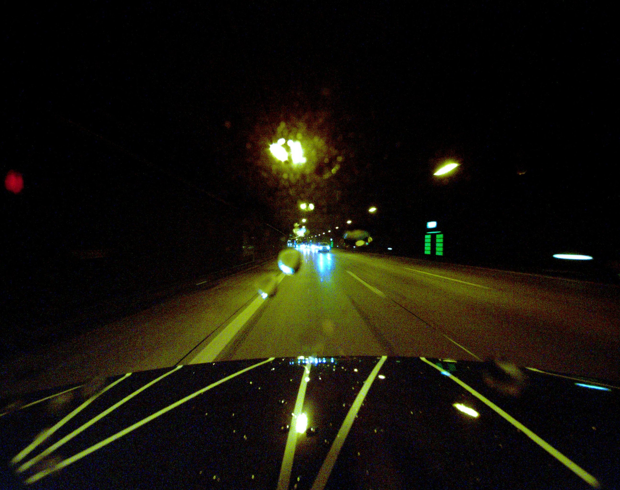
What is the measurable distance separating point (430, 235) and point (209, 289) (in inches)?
725

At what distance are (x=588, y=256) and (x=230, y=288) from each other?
557 inches

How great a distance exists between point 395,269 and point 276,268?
8277 mm

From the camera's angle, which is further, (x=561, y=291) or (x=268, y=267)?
(x=268, y=267)

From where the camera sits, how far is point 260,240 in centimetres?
2306

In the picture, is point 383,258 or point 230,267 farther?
point 383,258

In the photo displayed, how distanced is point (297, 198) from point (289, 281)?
25.2ft

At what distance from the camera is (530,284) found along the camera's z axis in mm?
8173

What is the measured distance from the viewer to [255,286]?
30.0ft

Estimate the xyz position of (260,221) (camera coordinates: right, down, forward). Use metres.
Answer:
(-5.05, -2.55, 21.48)

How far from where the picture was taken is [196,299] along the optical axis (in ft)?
23.6

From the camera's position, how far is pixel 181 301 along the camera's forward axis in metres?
7.05

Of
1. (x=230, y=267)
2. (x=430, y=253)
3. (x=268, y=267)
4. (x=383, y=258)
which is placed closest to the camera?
(x=230, y=267)

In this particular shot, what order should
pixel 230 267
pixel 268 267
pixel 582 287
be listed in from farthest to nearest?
pixel 268 267 > pixel 230 267 > pixel 582 287

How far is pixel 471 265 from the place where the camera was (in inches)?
539

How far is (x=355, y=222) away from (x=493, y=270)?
69.6 feet

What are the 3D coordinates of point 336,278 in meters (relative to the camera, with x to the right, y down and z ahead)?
(1.26, 1.54, 10.81)

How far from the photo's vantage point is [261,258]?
76.9 ft

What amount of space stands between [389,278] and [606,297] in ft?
20.9

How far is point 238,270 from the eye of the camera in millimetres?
14137

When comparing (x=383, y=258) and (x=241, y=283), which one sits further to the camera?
(x=383, y=258)

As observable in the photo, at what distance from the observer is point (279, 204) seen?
18.8 meters

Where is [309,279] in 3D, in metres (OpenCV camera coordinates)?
(-0.09, 1.58, 10.71)
